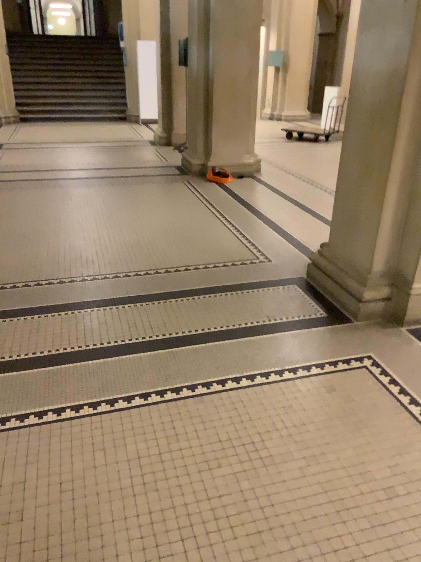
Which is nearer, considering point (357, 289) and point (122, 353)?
point (122, 353)

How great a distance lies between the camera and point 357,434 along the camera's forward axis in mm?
2041

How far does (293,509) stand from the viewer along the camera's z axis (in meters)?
1.70

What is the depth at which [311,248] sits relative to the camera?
13.7 feet

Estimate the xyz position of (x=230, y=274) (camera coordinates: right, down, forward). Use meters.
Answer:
(0.16, 0.00, 3.56)

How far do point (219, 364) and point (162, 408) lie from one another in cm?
45

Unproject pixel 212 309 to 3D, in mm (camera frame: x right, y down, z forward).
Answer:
(20, 229, 3061)

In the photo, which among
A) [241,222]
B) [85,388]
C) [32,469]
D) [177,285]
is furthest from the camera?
[241,222]

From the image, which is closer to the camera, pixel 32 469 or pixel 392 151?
pixel 32 469

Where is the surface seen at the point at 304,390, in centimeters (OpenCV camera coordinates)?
(48, 58, 232)

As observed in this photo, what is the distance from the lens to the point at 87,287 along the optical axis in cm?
335

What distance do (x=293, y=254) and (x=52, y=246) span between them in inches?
83.1

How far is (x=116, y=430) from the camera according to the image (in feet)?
6.75

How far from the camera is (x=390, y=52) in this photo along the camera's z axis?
8.21ft

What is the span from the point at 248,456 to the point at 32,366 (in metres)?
1.25

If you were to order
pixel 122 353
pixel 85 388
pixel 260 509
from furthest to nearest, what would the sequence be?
pixel 122 353 > pixel 85 388 > pixel 260 509

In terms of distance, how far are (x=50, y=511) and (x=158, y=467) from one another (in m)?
0.42

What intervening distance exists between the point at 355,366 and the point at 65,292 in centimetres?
200

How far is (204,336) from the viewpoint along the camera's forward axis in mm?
2762

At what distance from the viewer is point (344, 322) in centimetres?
293

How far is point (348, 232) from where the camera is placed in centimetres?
315

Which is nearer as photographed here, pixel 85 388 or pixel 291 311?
pixel 85 388

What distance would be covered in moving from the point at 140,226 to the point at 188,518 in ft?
10.8
